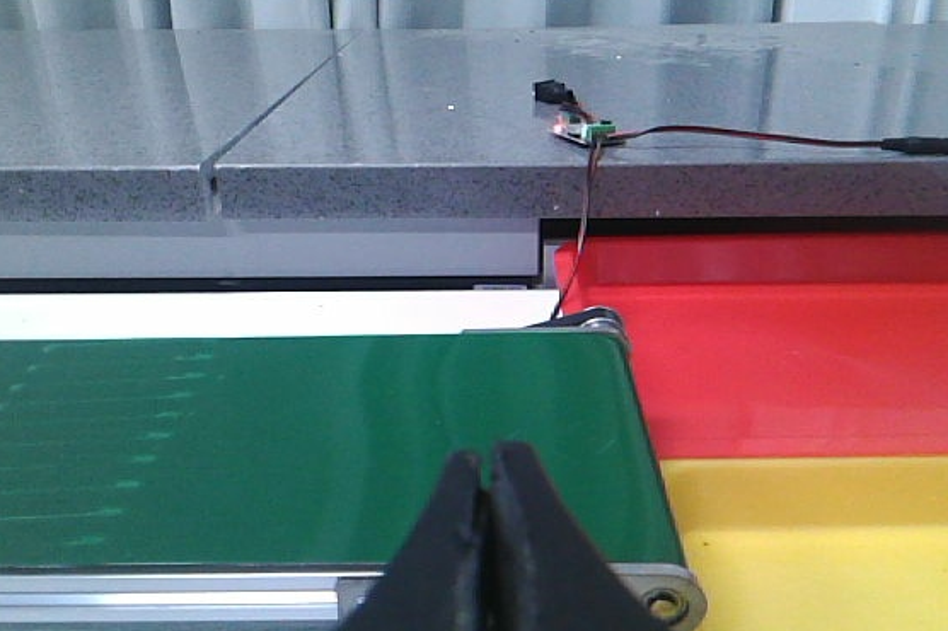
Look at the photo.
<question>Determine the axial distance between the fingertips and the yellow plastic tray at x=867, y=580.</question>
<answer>18.4 cm</answer>
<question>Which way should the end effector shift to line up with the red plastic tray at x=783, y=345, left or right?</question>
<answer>right</answer>
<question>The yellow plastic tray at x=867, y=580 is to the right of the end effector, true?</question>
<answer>yes</answer>
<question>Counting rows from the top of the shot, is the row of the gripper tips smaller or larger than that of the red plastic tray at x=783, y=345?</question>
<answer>larger</answer>
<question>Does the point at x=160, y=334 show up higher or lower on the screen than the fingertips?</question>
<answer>higher</answer>
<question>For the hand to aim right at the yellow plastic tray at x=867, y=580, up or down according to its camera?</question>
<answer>down</answer>
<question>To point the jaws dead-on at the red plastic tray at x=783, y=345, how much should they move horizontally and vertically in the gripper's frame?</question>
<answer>right 18.2 cm; down 14.8 cm</answer>
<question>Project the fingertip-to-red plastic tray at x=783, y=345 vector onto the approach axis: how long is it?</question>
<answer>38.0 cm</answer>
